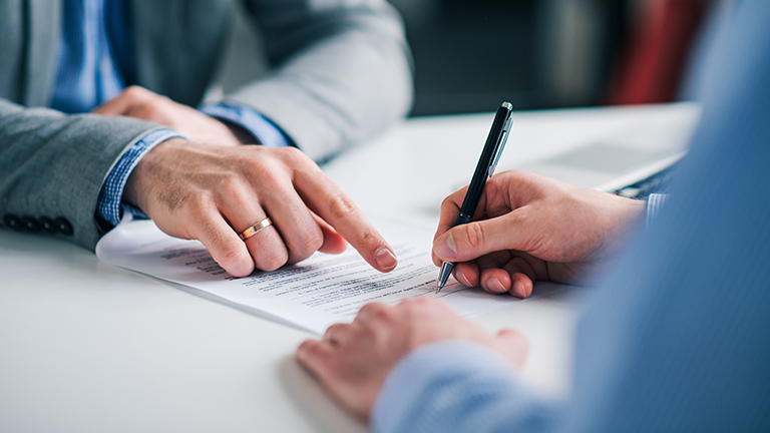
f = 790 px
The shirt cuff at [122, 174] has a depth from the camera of 51.7 cm.
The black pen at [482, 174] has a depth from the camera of 46.8 cm.
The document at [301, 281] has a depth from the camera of 47.5 cm.
